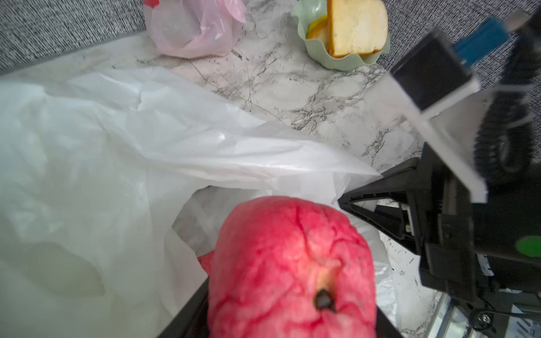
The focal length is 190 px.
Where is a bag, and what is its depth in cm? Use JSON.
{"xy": [192, 28], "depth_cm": 31.7}
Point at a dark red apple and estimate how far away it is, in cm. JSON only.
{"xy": [290, 268], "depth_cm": 6.2}
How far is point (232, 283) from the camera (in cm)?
6.1
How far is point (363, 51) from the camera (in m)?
0.382
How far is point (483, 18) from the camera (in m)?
0.365
